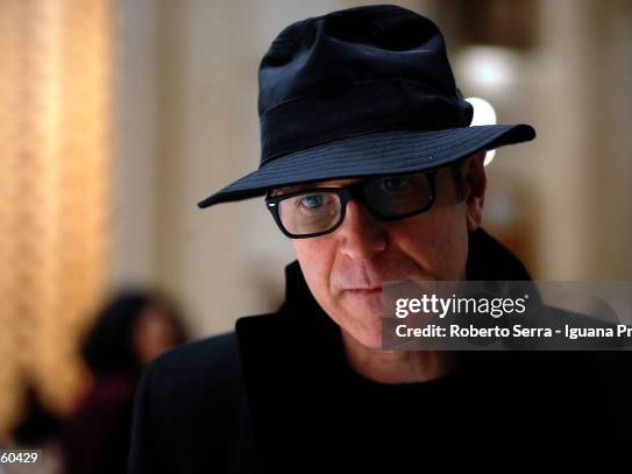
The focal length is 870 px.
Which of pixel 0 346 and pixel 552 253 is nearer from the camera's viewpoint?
pixel 552 253

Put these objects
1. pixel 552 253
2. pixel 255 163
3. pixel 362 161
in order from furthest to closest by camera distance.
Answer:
1. pixel 552 253
2. pixel 255 163
3. pixel 362 161

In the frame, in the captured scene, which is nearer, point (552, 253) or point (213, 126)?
point (213, 126)

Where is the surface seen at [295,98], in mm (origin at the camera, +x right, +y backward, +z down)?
(-29, -1224, -194)

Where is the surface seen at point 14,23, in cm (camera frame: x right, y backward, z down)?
(-111, -321, -78)

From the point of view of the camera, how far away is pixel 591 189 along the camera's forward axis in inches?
134

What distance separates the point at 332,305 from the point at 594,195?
236 centimetres

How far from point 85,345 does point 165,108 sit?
1.09m

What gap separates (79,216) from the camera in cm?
492

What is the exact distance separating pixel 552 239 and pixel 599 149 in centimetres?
84

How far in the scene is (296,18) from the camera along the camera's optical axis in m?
1.44

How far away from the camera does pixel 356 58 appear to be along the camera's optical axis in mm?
1198

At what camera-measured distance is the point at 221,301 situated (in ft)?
7.99

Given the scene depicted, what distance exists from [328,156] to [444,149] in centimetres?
15

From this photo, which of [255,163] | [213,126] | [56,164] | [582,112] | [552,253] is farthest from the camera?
[56,164]

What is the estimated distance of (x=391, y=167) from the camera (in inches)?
43.6

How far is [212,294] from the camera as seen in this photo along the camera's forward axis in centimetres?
246

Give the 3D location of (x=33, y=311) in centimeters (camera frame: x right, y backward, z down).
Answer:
(-187, -579, 49)

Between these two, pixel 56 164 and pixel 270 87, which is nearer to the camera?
pixel 270 87

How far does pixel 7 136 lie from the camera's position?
16.4 ft

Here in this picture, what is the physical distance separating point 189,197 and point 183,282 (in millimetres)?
619

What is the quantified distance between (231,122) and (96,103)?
8.53 ft

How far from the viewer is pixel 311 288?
1267 millimetres
